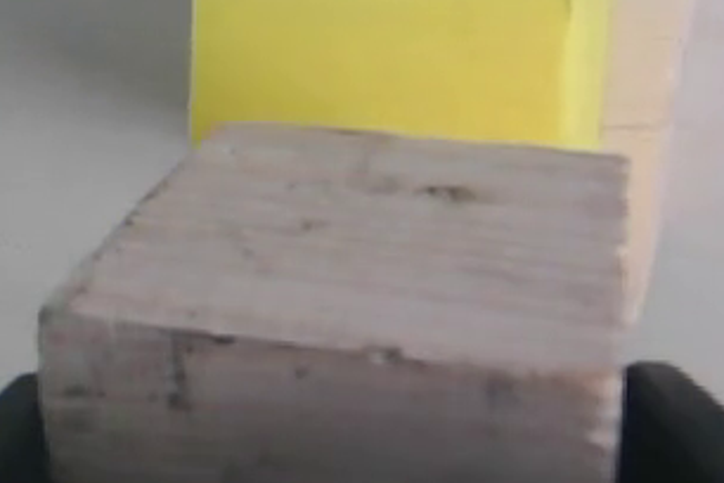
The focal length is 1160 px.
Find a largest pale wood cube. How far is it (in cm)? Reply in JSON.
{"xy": [330, 372], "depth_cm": 8.9}
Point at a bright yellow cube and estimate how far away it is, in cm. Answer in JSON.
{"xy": [472, 48], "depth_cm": 17.3}
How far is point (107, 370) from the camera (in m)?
0.095
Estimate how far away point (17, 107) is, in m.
0.368
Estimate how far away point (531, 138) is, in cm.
17.2
